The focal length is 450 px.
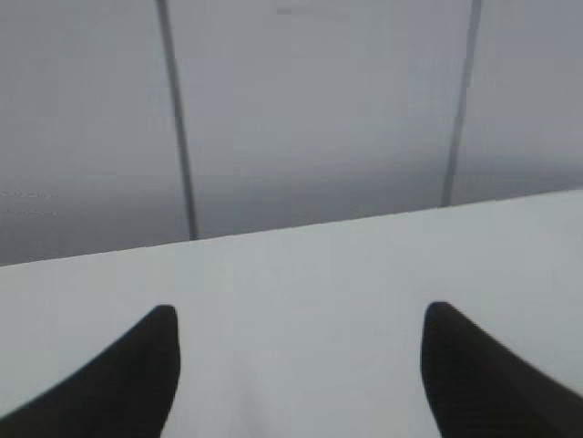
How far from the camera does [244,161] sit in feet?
1.872

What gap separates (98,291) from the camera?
15.55 inches

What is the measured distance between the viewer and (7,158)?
0.506 m

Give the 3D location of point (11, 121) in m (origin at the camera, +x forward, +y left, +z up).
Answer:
(0.487, 0.305, 0.091)

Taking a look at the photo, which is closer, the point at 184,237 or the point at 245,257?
the point at 245,257

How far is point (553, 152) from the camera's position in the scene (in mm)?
676

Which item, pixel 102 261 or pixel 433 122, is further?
pixel 433 122

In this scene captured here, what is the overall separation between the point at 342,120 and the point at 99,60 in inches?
11.29

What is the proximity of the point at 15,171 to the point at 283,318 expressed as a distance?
0.364 meters

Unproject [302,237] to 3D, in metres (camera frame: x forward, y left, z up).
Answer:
(0.489, -0.009, -0.034)

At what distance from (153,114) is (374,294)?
1.042 feet

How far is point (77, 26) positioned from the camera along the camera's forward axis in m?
0.455

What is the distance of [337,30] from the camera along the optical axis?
51.7 centimetres

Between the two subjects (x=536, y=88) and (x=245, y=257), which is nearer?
(x=245, y=257)

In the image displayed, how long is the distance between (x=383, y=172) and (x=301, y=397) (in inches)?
15.04

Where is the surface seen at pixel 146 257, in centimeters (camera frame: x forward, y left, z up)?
(44.1, 14.6, -5.0)

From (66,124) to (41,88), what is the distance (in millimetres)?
44

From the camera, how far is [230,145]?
55.5cm

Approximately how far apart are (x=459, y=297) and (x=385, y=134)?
0.257 meters

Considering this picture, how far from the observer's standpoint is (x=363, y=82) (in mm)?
555

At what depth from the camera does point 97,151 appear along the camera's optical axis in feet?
1.713
